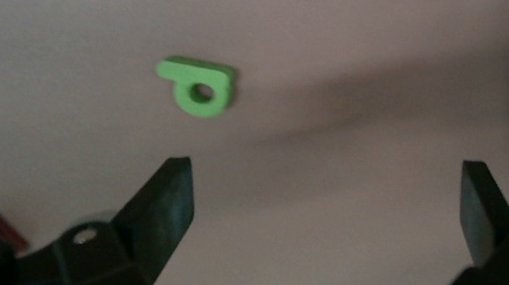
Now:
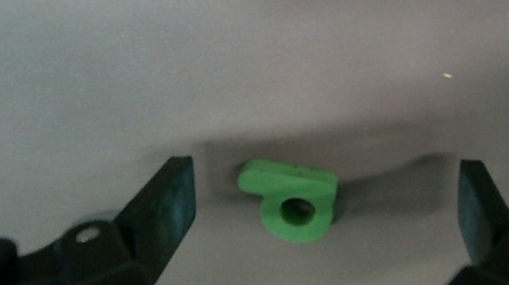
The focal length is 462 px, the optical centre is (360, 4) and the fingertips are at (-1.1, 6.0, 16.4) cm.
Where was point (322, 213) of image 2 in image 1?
[220, 95]
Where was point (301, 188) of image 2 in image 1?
[204, 76]
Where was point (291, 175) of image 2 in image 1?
[197, 66]
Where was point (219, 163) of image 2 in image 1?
[146, 56]
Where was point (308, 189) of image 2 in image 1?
[209, 77]
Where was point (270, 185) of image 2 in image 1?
[180, 73]
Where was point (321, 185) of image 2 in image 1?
[219, 75]
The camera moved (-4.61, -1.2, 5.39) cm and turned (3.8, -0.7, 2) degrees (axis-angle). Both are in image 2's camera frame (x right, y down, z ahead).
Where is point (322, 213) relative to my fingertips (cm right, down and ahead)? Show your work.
Match in image 1: (220, 95)
Lens distortion: small
With the camera's turn undone = (220, 95) rotated by (-3.8, 0.7, -2) degrees = (228, 132)
Shift in x = 228 - 322 = -94 px
Pixels from centre = 228 - 360 = -132 px
Depth = (focal length × move right - pixels from centre × move ahead) / shift = (462 × (-4.61) - (-132) × 5.39) / (-94) = (-2129.82 - (-711.48)) / (-94) = -1418.34 / (-94) = 15.1 cm
Right of the camera = (x - centre x) × depth / focal length = (322 - 360) × 15.1 / 462 = -1.2 cm
Down from the camera = (y - centre y) × depth / focal length = (213 - 4) × 15.1 / 462 = 6.8 cm
From the fingertips = (right, down, depth) - fingertips = (-1.2, 6.8, 15.1) - (-1.1, 6.0, 16.4) = (-0.1, 0.8, -1.3) cm
Between the fingers? yes
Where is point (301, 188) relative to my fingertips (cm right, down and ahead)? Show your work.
Match in image 1: (204, 76)
Lens distortion: small
With the camera's turn undone = (204, 76) rotated by (-3.8, 0.7, -2) degrees = (211, 113)
Shift in x = 211 - 301 = -90 px
Pixels from centre = 211 - 360 = -149 px
Depth = (focal length × move right - pixels from centre × move ahead) / shift = (462 × (-4.61) - (-149) × 5.39) / (-90) = (-2129.82 - (-803.11)) / (-90) = -1326.71 / (-90) = 14.7 cm
Right of the camera = (x - centre x) × depth / focal length = (301 - 360) × 14.7 / 462 = -1.9 cm
Down from the camera = (y - centre y) × depth / focal length = (188 - 4) × 14.7 / 462 = 5.9 cm
From the fingertips = (right, down, depth) - fingertips = (-1.9, 5.9, 14.7) - (-1.1, 6.0, 16.4) = (-0.8, -0.1, -1.7) cm
Between the fingers? yes
